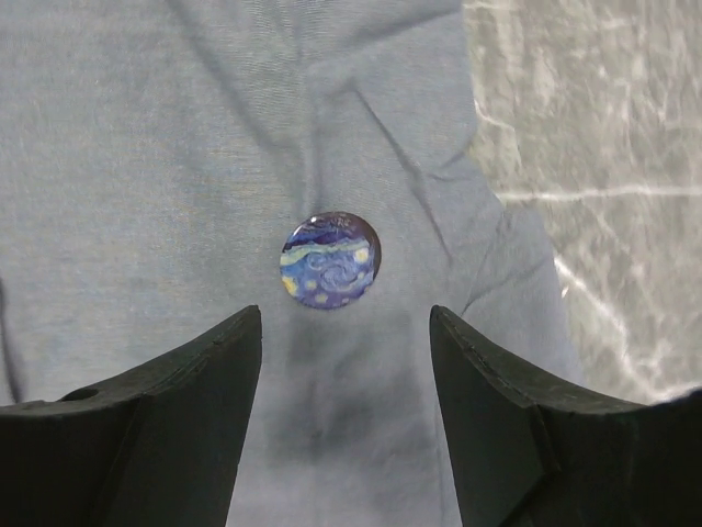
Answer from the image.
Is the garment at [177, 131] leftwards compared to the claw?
yes
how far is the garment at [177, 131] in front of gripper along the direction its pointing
59 millimeters or so.
